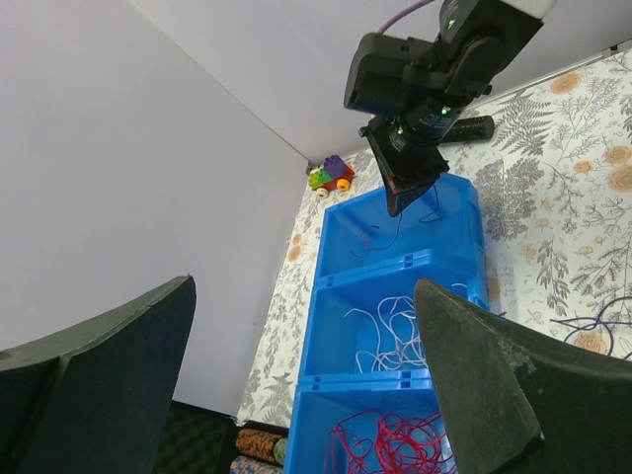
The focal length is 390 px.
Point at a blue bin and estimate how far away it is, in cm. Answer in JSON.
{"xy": [358, 226], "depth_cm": 70.7}
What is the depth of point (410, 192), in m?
0.47
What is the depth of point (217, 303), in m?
0.79
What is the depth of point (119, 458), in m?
0.09
